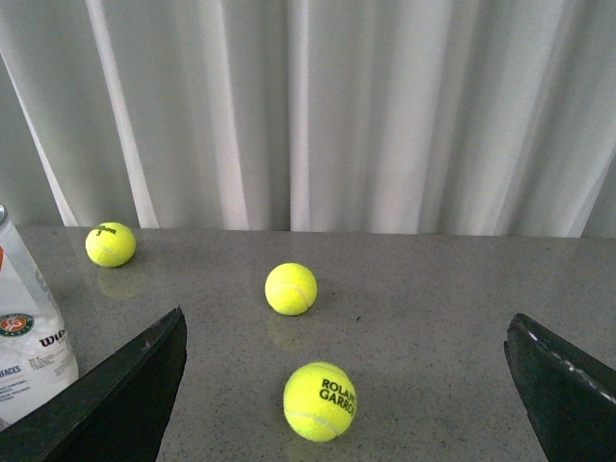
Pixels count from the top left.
Between the spot at (523, 103) and the can located at (29, 328), the lens is nearest to the can located at (29, 328).
The depth of the spot at (201, 80) is 23.5 in.
The spot at (466, 412) sits 15.2 in from the camera.
The Euclidean distance from the can located at (29, 328) to the spot at (201, 80) measures 16.8 in.
In camera coordinates, the spot at (433, 217) has a depth of 28.7 in.
Measured from the camera, the spot at (580, 331) is 19.4 in away.
The spot at (323, 75) and the spot at (523, 103) are 12.0 in apart.
